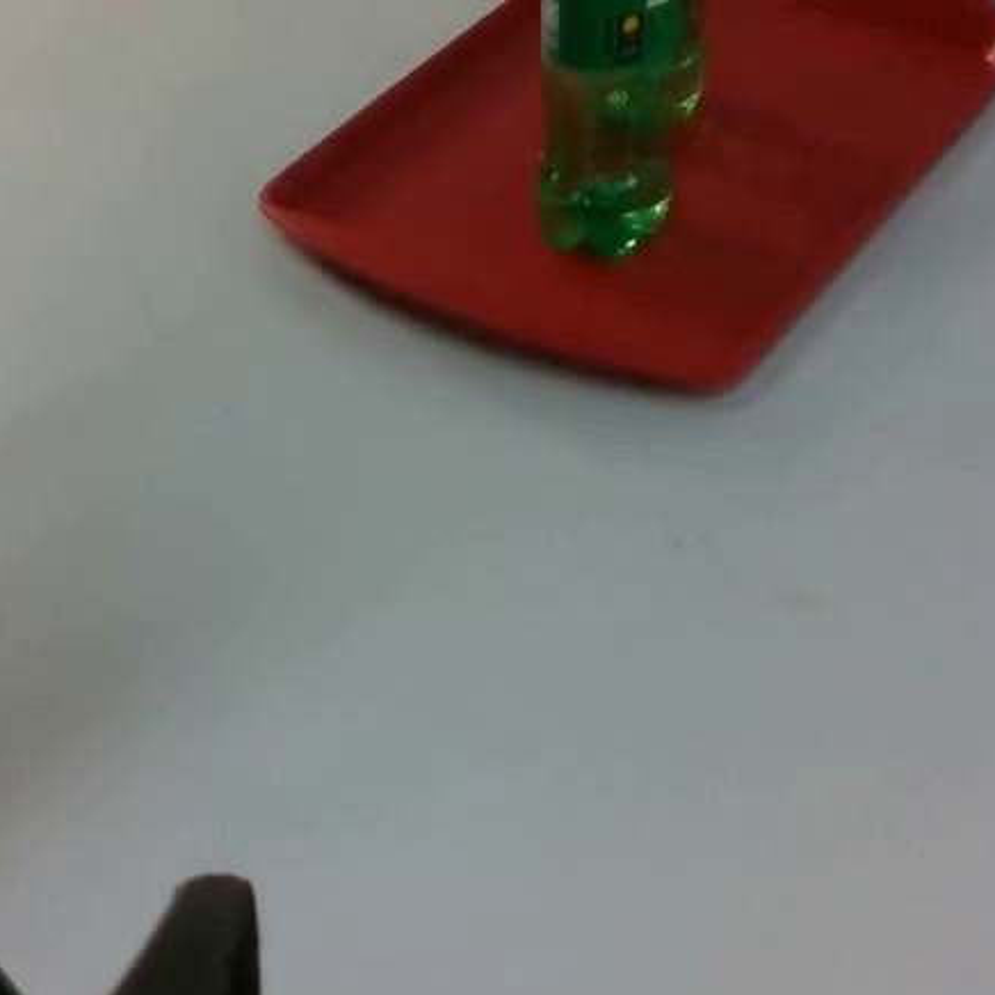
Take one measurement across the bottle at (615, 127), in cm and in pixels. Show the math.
True span: about 5.4 cm
Endpoints: (546, 125), (669, 129)
Apparent span = sqrt((669 - 546)^2 + (129 - 125)^2) = 123 px
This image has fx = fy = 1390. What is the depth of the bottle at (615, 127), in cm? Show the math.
Distance = focal length * true span / apparent span = 1390 * 5.4 / 123 = 61.0 cm
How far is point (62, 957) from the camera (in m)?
0.44
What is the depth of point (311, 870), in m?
0.45
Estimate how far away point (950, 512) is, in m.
0.53
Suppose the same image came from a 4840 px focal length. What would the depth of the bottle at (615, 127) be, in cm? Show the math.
Distance = focal length * true span / apparent span = 4840 * 5.4 / 123 = 212.5 cm
